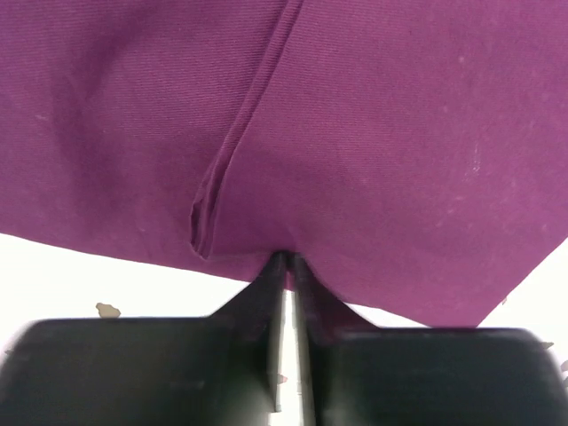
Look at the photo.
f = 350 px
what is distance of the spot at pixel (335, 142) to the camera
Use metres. 0.129 m or so.
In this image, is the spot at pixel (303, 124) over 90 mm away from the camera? yes
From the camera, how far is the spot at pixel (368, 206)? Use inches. Looks like 5.7 in.
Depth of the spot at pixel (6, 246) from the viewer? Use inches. About 5.7 in from the camera.
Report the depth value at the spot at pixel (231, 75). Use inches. Looks like 4.5 in.
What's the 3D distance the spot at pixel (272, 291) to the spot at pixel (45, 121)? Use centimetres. Straight line: 9.6 cm.
